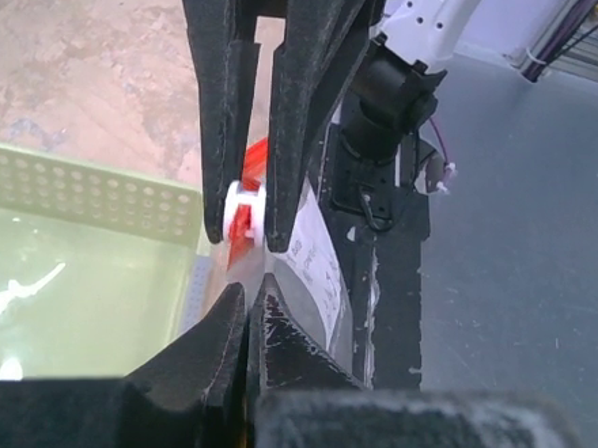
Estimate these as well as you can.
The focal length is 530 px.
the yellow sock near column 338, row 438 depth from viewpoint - Yellow sock not found
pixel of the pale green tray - column 18, row 192
